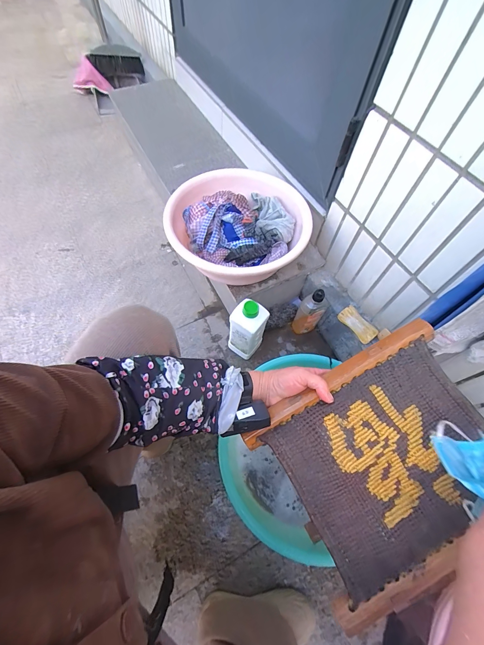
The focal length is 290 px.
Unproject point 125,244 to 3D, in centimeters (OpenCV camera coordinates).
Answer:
(-43.0, -28.9, 105.7)

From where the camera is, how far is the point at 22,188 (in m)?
1.167

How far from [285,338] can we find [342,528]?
604 mm

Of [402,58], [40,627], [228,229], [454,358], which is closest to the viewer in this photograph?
[40,627]

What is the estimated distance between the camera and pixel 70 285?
0.968 meters

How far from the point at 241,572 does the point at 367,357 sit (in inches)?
22.90

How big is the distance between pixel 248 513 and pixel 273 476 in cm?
11.1

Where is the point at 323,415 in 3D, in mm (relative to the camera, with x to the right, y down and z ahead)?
(117, 134, 413)

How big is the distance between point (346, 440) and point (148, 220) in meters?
1.040

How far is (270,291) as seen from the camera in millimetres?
834

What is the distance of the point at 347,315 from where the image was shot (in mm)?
786

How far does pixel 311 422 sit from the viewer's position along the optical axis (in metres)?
0.412

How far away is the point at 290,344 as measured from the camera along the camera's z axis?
3.026ft

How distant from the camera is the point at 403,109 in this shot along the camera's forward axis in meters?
0.510

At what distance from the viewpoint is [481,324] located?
42.6cm

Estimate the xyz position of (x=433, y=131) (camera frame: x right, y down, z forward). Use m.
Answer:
(0.321, -0.321, 0.479)

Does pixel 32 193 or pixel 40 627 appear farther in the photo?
pixel 32 193

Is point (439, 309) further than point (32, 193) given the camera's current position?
No

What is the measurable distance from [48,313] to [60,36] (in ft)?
6.737

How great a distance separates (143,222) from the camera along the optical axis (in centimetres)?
110.9

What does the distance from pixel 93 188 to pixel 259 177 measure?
0.750 meters

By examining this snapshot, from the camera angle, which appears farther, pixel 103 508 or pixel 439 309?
pixel 439 309

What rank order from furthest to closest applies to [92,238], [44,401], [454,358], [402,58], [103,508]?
[92,238], [454,358], [402,58], [103,508], [44,401]
